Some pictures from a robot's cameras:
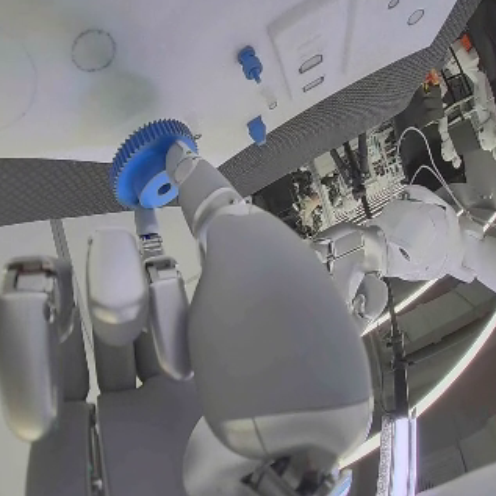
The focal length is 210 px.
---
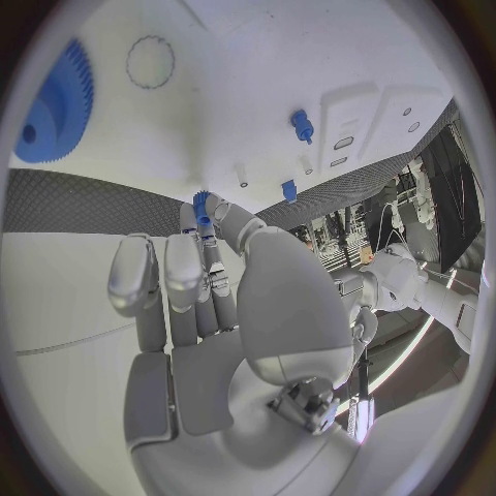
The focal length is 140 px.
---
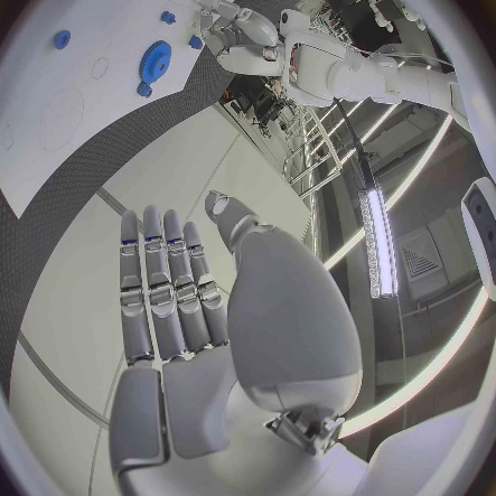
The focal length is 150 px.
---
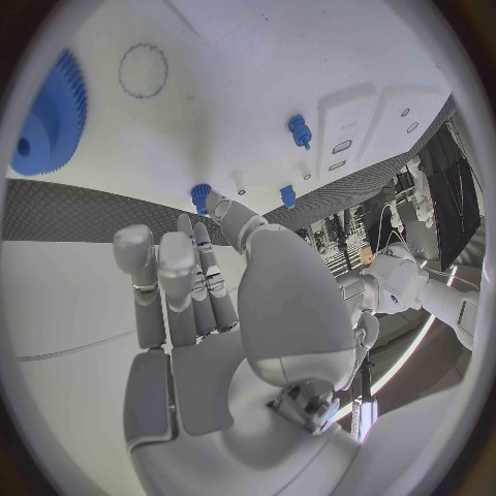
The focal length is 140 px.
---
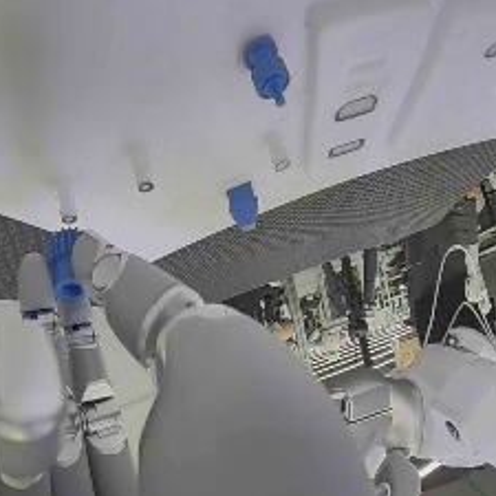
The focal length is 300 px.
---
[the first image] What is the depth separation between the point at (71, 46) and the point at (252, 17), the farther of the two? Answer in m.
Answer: 0.044 m
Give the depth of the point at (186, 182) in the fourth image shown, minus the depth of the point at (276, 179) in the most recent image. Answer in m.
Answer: -0.111 m
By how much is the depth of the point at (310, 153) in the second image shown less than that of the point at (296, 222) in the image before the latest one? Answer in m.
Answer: 0.309 m
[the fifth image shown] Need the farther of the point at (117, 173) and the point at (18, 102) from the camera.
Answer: the point at (117, 173)
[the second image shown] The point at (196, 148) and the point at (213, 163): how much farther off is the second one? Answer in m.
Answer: 0.024 m
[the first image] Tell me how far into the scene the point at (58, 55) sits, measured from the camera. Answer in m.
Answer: 0.056 m
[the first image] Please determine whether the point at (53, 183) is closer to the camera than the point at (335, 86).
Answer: yes
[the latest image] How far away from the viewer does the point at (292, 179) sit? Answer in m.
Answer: 0.237 m
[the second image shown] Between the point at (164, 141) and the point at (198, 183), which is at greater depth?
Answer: the point at (198, 183)
